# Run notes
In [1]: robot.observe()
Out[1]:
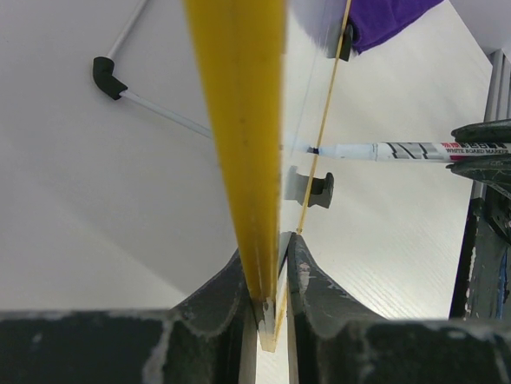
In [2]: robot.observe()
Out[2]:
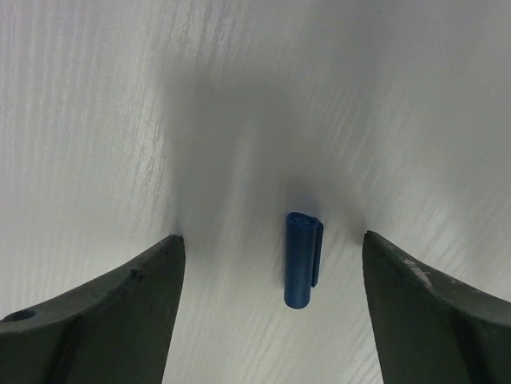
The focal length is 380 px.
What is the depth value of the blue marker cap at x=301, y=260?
About 14.6cm.
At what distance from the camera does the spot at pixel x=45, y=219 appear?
Its depth is about 14.9cm.
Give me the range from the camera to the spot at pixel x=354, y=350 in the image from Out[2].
17.6cm, roughly.
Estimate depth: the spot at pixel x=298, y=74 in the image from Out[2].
The depth is 12.1cm.
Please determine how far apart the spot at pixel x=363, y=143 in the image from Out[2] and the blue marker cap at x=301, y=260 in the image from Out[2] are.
Somewhere around 5.1cm.
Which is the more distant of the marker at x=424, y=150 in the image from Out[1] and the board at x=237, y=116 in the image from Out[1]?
The marker is deeper.
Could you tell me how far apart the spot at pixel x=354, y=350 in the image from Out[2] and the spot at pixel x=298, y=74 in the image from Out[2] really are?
13.1cm or so.
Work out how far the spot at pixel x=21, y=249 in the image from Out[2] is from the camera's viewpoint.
The camera is 15.6cm from the spot at pixel x=21, y=249 in the image from Out[2].
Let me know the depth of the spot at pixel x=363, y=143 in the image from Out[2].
It's 13.0cm away.
